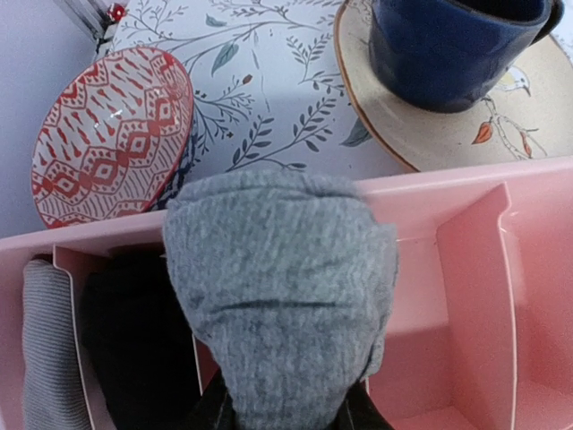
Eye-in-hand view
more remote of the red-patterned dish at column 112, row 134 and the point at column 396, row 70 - the red-patterned dish at column 112, row 134
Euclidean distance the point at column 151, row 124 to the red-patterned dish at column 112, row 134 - 3.2 cm
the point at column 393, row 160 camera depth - 17.4 cm
